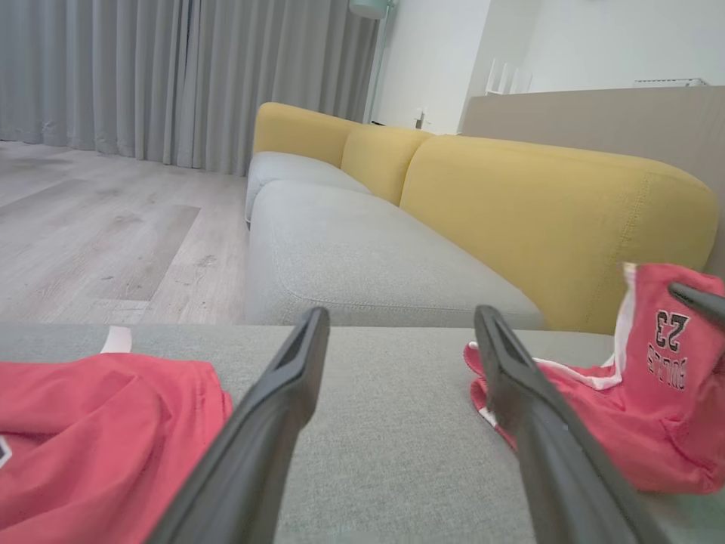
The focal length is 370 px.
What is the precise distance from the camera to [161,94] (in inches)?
122.27

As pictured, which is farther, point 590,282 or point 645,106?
point 645,106

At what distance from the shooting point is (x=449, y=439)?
0.861 ft

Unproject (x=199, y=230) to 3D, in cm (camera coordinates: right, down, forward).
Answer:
(-74.9, -18.9, 179.6)

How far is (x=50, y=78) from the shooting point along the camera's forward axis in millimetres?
2882

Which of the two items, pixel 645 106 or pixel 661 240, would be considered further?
pixel 645 106

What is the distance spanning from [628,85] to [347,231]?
3.988ft

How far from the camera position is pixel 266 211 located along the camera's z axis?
1078 mm

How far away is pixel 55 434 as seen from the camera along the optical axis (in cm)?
21.0

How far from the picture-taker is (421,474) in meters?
0.230

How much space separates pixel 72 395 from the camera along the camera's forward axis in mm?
233

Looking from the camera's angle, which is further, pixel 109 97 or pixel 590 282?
pixel 109 97

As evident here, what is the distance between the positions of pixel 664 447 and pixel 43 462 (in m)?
0.373

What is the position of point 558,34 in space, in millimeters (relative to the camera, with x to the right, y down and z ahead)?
(879, -1072, 1595)

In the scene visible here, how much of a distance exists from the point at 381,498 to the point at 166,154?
11.910ft

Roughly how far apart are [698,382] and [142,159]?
3.760m

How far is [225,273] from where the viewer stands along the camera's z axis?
1.402 metres

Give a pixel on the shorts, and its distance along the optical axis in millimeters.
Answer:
(670,408), 241 millimeters

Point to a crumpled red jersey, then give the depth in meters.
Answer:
(67, 430), 0.203 meters
